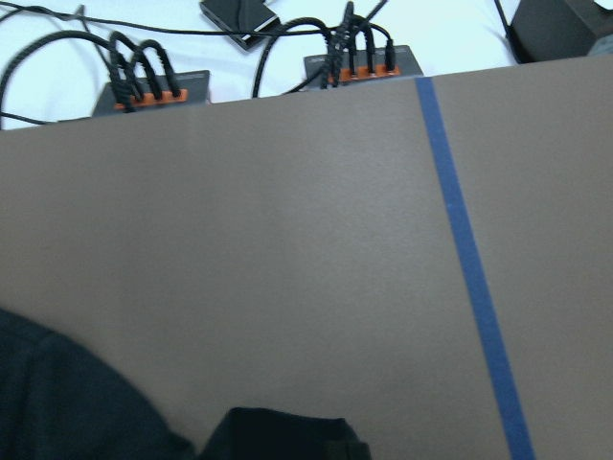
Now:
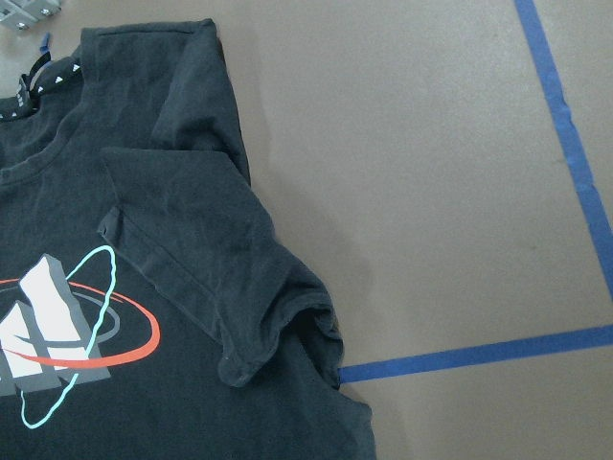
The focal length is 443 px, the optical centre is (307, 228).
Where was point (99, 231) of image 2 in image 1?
out of view
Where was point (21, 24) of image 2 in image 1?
out of view
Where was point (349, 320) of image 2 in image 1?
out of view
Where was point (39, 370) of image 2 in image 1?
out of view
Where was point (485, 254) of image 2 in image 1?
out of view
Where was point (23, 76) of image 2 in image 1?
out of view
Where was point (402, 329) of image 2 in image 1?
out of view
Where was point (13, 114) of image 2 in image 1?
out of view
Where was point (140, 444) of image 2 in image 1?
out of view
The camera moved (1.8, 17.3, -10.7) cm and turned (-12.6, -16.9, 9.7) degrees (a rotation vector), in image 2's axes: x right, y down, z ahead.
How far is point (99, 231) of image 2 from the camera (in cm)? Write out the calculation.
Match in image 1: out of view, so can't triangulate
Estimated depth ≈ 36.2 cm
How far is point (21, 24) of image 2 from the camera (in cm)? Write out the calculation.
Match in image 1: out of view, so can't triangulate
Estimated depth ≈ 43.3 cm
